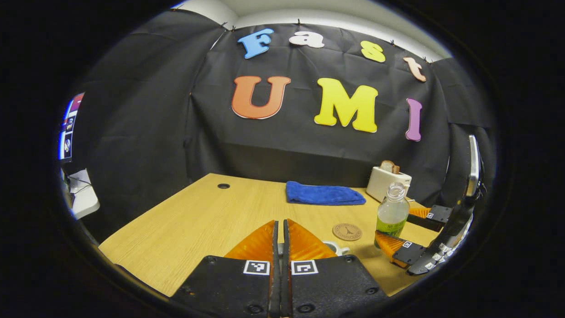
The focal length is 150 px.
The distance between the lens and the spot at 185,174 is 694 millimetres.
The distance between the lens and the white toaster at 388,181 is 473 millimetres.
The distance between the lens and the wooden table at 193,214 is 313 millimetres.
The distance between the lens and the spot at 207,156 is 708 millimetres.
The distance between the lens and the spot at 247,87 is 677 millimetres.
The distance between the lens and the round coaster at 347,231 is 318 millimetres.
